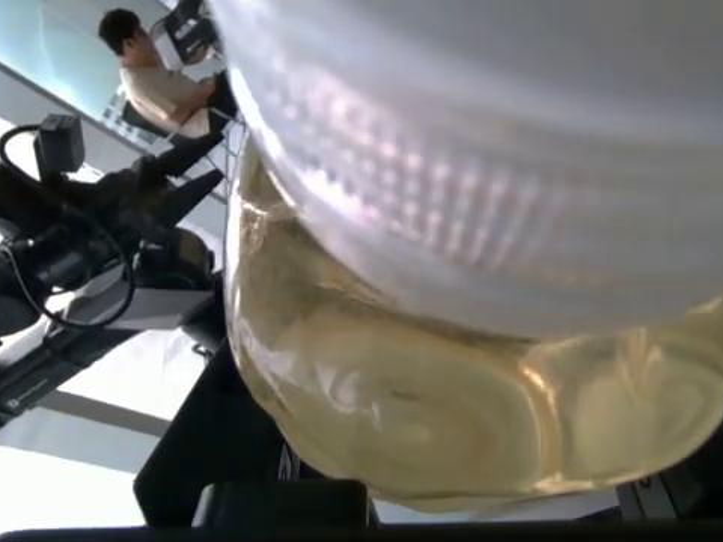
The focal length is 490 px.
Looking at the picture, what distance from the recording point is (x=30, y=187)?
376 millimetres

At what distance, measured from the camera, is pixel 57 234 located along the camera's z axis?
38.7 cm

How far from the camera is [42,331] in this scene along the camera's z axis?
42.3cm

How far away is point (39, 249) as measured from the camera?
1.267ft

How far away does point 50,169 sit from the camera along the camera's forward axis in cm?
38.9

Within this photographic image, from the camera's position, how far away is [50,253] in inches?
15.31
